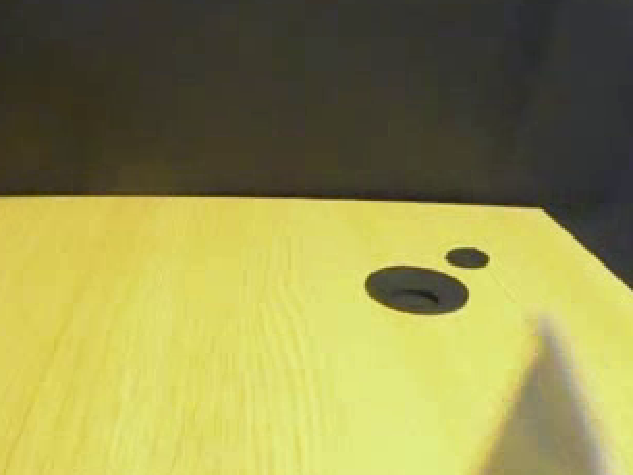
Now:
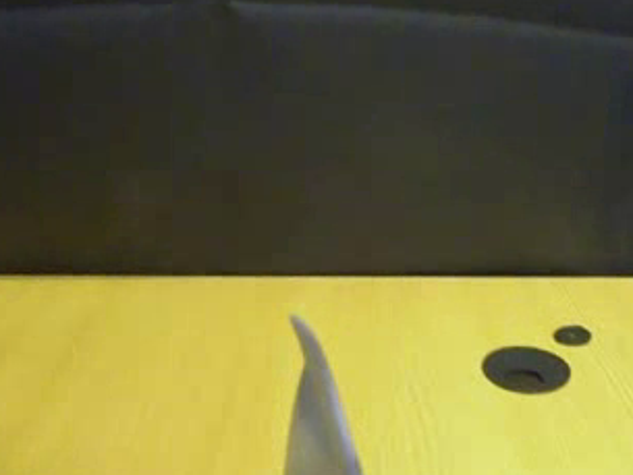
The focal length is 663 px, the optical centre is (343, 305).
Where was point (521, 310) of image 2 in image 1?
[409, 231]
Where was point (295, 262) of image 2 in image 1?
[157, 182]
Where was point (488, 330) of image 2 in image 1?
[373, 249]
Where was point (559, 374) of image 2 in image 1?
[456, 296]
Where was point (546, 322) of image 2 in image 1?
[438, 243]
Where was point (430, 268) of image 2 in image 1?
[306, 190]
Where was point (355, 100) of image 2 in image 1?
out of view
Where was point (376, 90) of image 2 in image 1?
out of view
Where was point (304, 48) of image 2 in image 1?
out of view
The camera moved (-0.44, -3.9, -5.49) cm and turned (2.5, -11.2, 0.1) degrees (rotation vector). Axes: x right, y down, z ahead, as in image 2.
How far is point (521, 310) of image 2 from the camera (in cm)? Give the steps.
Match in image 1: (409, 231)
Lens distortion: too large to triangulate
Estimated depth ≈ 47.6 cm
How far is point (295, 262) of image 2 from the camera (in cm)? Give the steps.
Match in image 1: (157, 182)
Lens distortion: too large to triangulate
Estimated depth ≈ 51.2 cm
